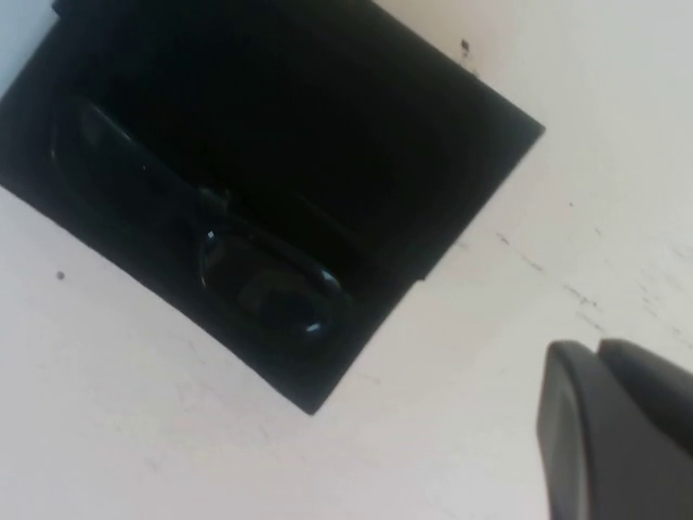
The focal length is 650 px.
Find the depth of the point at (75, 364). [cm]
It's roughly 28.6 cm from the lens.
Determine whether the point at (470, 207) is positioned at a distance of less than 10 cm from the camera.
no
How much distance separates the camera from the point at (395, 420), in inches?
It's 11.1 in away.
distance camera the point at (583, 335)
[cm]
The camera is 27.3 cm from the point at (583, 335).
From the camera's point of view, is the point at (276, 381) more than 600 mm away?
no
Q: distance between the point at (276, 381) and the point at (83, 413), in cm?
About 8.6 cm.
